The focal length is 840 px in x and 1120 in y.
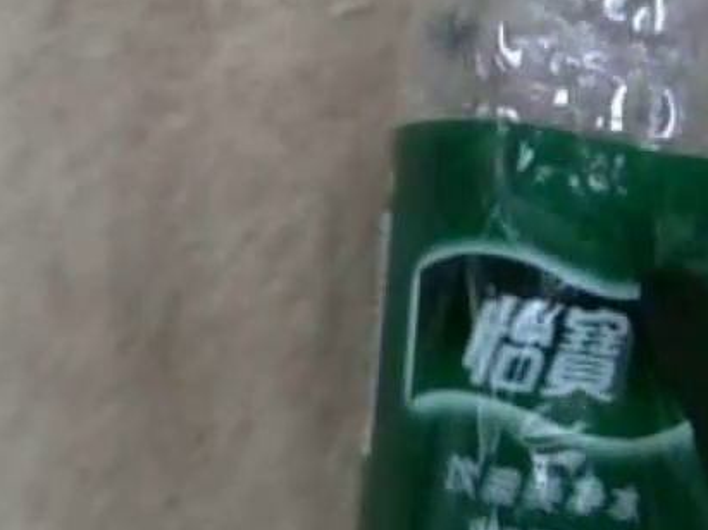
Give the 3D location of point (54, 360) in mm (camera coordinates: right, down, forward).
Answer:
(-70, 17, 187)

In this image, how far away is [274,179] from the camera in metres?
0.186

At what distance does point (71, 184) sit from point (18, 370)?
0.036 m

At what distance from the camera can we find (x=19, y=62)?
0.609 ft

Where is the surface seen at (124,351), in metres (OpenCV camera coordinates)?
(-0.053, 0.015, 0.187)

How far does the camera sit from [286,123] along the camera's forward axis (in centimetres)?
18.5

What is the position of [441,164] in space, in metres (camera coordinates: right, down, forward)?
(0.013, -0.012, 0.137)

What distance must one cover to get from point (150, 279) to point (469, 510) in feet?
0.288

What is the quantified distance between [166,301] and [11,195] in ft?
0.137

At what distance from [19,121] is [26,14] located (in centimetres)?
1.9

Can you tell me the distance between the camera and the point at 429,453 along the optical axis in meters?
0.135

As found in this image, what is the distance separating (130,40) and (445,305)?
9.2 cm

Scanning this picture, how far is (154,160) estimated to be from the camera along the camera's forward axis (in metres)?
0.186

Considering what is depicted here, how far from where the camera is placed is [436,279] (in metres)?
0.136

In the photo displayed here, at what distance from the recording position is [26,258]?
187 millimetres

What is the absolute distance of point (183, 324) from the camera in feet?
0.613

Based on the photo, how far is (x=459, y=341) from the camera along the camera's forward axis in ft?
0.436

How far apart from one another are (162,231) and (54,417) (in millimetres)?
42
